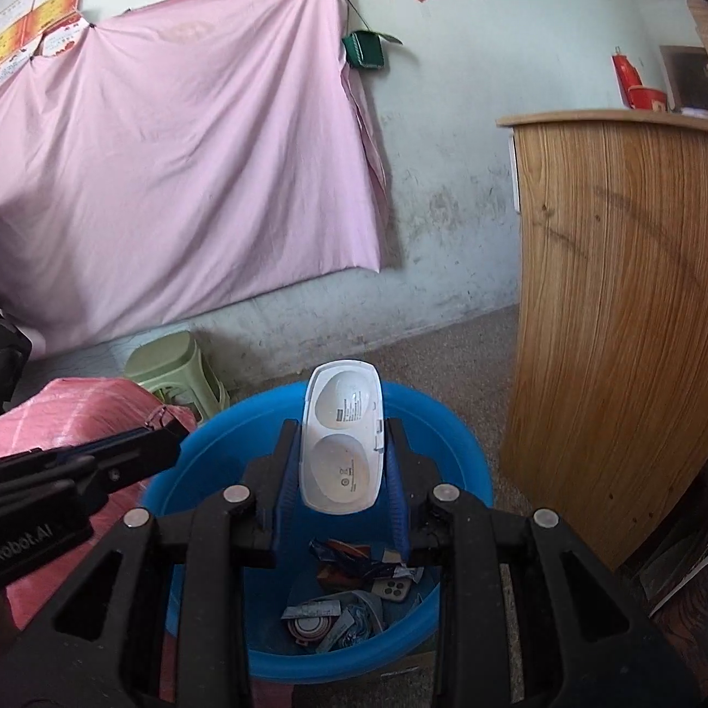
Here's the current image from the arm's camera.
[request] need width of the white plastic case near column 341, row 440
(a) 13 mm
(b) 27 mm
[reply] (b)
